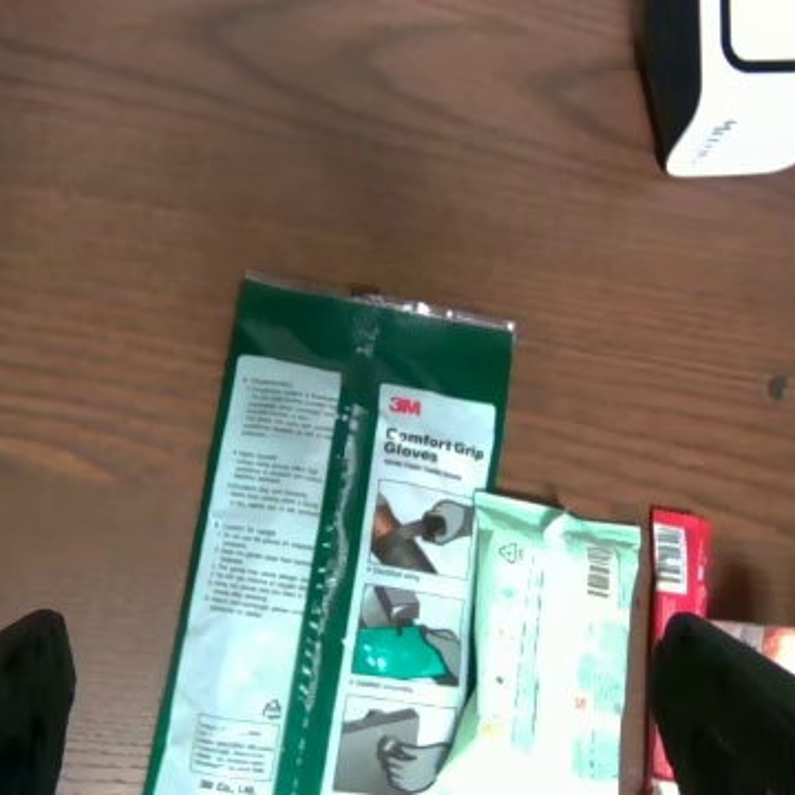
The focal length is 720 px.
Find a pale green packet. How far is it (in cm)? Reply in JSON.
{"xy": [559, 562], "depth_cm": 32.8}
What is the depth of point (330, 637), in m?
0.31
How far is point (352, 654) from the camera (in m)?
0.31
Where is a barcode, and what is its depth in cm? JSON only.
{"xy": [672, 562], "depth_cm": 34.9}
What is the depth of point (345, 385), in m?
0.35
